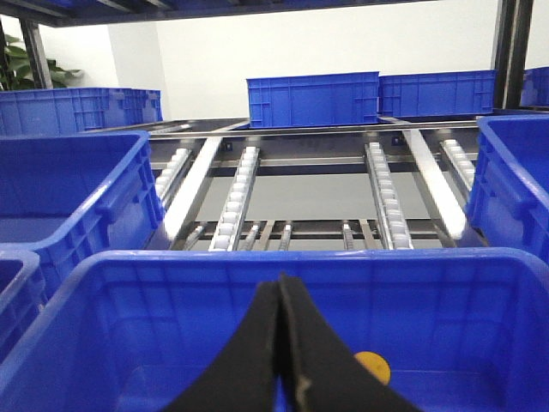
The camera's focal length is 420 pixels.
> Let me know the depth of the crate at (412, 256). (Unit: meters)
0.394 m
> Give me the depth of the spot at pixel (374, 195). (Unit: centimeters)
86.2 cm
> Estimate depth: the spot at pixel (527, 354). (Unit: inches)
15.0 in
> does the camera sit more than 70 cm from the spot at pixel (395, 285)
no
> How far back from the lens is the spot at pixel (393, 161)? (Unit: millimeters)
1050 mm
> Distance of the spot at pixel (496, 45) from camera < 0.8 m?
no
